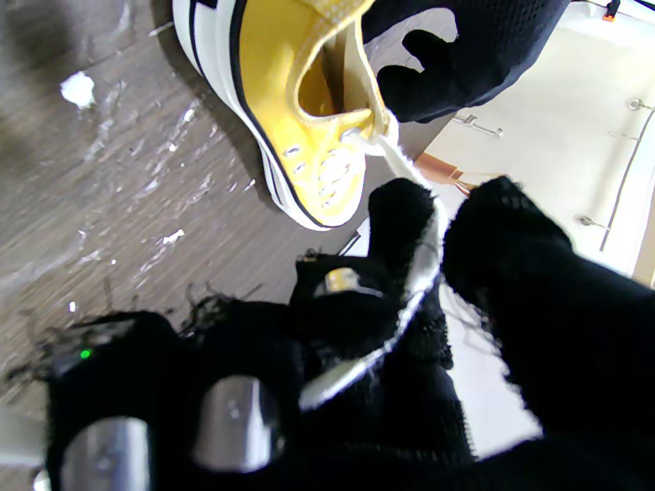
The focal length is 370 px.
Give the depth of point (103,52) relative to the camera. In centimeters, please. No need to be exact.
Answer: 13 centimeters.
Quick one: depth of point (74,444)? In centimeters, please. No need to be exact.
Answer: 6 centimeters.
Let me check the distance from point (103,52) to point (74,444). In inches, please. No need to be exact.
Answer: 5 inches.
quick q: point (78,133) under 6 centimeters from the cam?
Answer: No.
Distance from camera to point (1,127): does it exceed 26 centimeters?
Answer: No.
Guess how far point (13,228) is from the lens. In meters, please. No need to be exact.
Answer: 0.13 meters.
